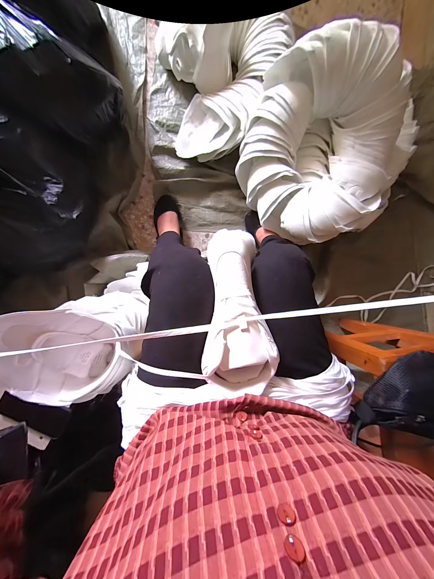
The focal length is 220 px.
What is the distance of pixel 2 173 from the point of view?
0.51 m

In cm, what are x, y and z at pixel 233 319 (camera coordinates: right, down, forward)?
(2.4, 4.2, 30.2)

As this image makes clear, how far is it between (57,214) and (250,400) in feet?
2.16

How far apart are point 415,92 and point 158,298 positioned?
51.58 inches

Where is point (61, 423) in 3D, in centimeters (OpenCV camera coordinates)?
(-39.2, 33.9, 55.3)

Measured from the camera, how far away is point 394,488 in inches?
6.63

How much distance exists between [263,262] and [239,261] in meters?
0.07

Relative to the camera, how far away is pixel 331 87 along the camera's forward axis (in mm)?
552

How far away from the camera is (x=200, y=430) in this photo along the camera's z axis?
0.25 metres

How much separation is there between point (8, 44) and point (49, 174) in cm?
24.9

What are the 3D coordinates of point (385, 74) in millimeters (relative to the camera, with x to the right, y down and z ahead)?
(402, -512, 515)

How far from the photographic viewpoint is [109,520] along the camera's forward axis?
8.05 inches

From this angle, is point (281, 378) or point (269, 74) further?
point (269, 74)

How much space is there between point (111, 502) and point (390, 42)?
0.96m

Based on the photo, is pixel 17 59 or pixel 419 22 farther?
pixel 419 22

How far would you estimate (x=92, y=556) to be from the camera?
0.18 meters

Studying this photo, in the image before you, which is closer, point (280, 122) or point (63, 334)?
point (63, 334)

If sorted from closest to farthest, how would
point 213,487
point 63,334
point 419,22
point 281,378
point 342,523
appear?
point 342,523 → point 213,487 → point 281,378 → point 63,334 → point 419,22

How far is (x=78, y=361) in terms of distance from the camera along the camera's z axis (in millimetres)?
465

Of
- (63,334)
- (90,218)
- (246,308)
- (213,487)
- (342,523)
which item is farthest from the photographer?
(90,218)

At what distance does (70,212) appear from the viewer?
2.040 feet

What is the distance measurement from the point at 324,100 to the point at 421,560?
820mm

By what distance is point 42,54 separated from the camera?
49.4 centimetres
